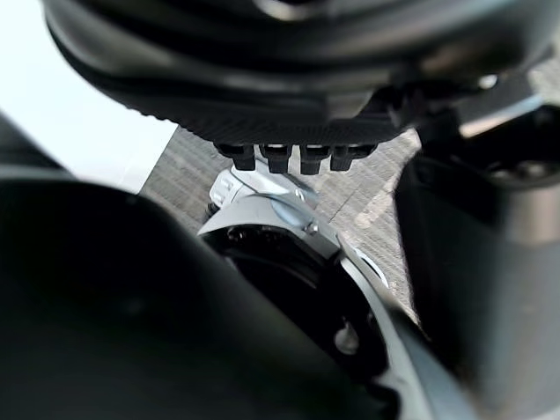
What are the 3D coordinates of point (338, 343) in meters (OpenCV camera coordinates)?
(0.016, 0.037, 0.070)

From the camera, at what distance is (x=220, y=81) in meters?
0.044

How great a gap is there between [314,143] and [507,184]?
0.047 meters

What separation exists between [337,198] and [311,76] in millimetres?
744

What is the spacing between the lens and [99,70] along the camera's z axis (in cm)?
4.6

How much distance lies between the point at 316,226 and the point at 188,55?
7.7cm

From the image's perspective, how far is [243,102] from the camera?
4.7 centimetres

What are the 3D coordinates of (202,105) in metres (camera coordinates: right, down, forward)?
(-0.014, -0.019, 0.049)

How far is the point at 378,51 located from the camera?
0.037m

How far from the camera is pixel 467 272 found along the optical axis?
0.037m

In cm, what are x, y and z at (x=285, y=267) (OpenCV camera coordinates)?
(0.3, 2.2, 9.9)

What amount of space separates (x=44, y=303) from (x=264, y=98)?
0.132 ft

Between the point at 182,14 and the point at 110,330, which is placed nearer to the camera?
the point at 110,330

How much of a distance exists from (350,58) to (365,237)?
78.6 cm

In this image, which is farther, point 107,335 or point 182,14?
point 182,14

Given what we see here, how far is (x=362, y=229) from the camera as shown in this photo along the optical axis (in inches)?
30.42

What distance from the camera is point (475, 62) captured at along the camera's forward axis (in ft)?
0.119

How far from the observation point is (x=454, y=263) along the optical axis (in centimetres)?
3.7

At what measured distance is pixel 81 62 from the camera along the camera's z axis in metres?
0.047

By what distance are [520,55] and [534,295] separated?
0.034m
